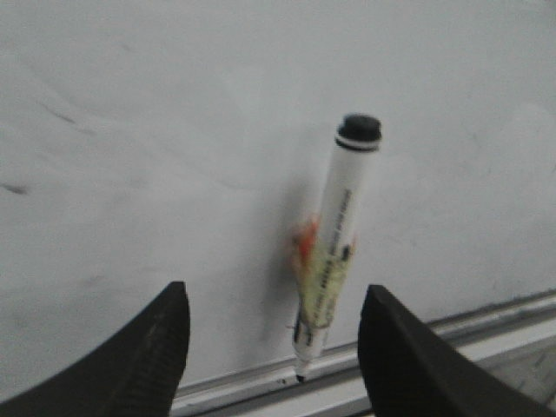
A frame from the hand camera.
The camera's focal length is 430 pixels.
Please report the left/right offset of the marker from the gripper.
With respect to the gripper tips, the lateral displacement of the marker is 18 mm right.
What's the approach-axis offset to the marker from the fingertips?
Along where the gripper points, the separation between its tips and the marker is 50 mm.
